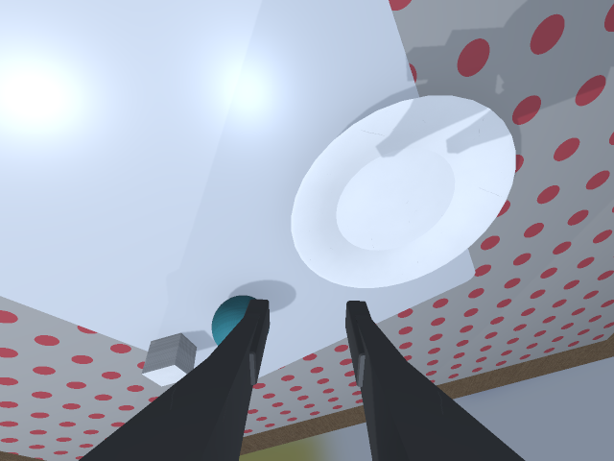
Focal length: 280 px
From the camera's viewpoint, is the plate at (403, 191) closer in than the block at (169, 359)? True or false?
true

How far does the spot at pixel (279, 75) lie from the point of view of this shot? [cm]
About 16.8 centimetres.

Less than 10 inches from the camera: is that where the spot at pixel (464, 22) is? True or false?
true

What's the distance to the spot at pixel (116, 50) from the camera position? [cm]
Close to 14.9 centimetres.

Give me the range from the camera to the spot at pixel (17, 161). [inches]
Roughly 6.9 inches.

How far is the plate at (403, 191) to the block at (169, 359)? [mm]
Looks like 292 millimetres.

